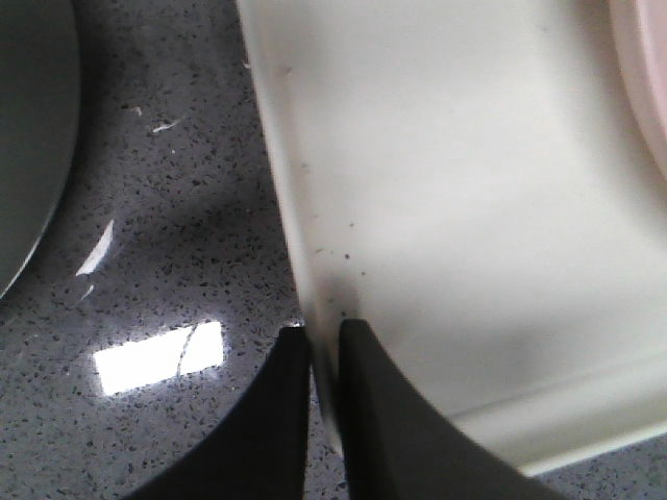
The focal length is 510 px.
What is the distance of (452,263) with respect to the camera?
131mm

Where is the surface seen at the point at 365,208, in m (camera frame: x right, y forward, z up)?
(0.011, 0.127, 0.005)

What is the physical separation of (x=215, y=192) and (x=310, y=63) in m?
0.098

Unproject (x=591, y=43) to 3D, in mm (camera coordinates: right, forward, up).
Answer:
(72, 138, 49)

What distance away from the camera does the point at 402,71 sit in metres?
0.131

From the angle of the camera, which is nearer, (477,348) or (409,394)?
(409,394)

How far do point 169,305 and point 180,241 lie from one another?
2.7 cm

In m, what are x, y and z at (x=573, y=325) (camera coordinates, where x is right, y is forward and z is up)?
(0.067, 0.137, -0.026)

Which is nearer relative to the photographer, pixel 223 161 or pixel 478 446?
pixel 478 446

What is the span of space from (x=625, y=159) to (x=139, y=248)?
174 millimetres

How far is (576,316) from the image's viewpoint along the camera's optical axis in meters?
0.137

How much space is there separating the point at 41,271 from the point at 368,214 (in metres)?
0.149

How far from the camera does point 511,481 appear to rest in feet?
0.202

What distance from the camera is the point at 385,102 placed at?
0.129 meters

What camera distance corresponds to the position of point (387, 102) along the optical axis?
129mm

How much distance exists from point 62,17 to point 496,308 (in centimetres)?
17.1

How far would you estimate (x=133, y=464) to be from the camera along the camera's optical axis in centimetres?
21.2

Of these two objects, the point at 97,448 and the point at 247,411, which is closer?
the point at 247,411

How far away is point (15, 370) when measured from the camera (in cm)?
20.7

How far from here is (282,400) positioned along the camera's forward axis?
8.3 centimetres

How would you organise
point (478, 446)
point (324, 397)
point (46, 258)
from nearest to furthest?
point (478, 446) < point (324, 397) < point (46, 258)

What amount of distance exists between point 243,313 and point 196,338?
22 mm

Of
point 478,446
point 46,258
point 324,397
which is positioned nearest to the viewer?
point 478,446
